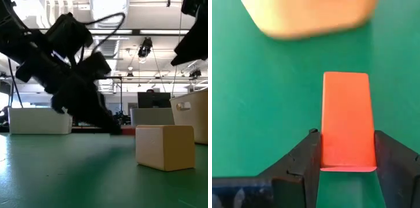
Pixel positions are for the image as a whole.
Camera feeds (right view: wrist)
Which is nearest the camera out of point (294,155) and the red bar at pixel (346,121)?
=> The closer one is point (294,155).
Depth estimate for point (410,71), please. (in centimetres) Roughly is fine.
=> Close to 15 cm.
Which is closest to the camera between point (417,100) and point (347,166)?
=> Point (347,166) is nearer the lens.
Checking: how far is point (417,100) from the red bar at pixel (346,121) in centimetres? Roughly is fine.
=> 7 cm or so.
